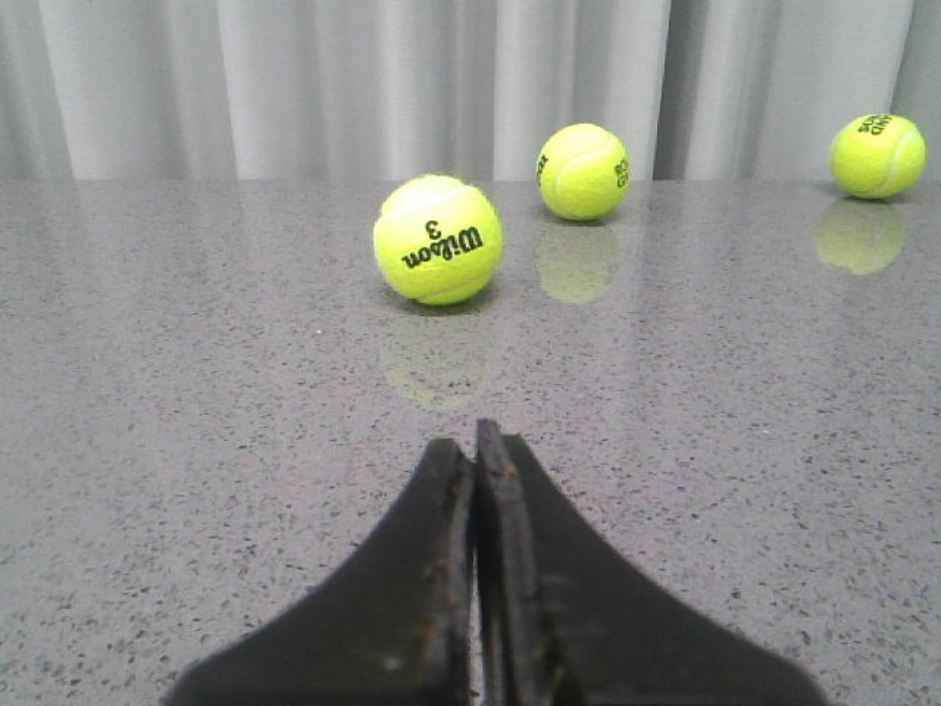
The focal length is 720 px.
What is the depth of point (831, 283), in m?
0.416
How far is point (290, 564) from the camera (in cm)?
21.3
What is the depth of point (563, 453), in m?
0.262
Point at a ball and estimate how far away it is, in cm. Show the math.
Location: (438, 231)
Endpoints: (378, 218), (497, 262)
Size in the image = sqrt((497 - 378)^2 + (262 - 218)^2) = 127 px
Actual size: about 6.3 cm
Distance from the camera = focal length * actual size / size in the image = 720 * 6.3 / 127 = 35.7 cm
